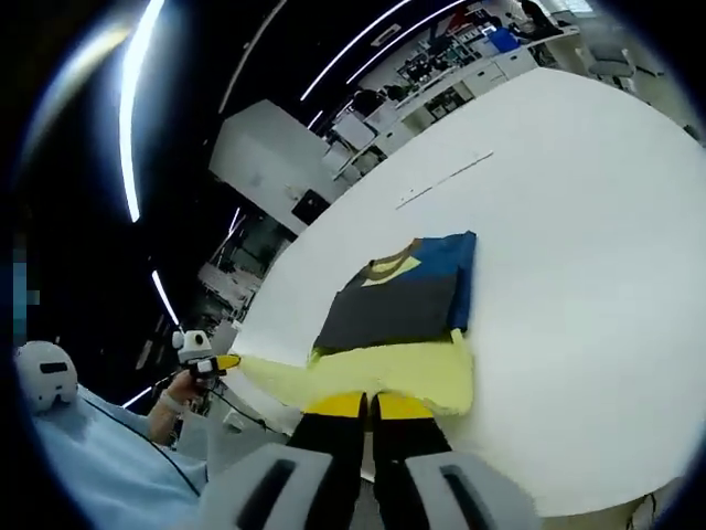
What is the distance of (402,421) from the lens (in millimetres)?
81

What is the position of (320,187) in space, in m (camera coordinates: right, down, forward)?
(-0.551, -1.184, 2.714)

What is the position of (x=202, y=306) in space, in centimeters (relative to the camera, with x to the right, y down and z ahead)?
(-400.7, 60.6, 474.1)

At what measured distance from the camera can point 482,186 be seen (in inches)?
14.05

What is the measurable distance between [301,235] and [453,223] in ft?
4.36

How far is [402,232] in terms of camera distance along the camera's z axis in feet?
1.61

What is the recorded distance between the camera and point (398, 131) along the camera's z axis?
6.440 feet

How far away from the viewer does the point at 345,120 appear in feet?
6.64

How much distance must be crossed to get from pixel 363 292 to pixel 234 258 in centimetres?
579.5

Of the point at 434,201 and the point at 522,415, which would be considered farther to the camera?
the point at 434,201

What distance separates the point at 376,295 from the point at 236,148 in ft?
10.47

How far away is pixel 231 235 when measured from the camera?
500.1 centimetres

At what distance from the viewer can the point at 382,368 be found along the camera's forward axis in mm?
287

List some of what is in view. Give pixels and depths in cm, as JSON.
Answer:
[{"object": "template", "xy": [388, 311], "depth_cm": 34.1}]

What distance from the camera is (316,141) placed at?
2.91 meters

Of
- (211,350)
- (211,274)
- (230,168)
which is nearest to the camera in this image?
(211,350)

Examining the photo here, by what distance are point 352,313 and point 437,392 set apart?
0.24 meters

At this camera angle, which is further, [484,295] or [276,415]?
[276,415]
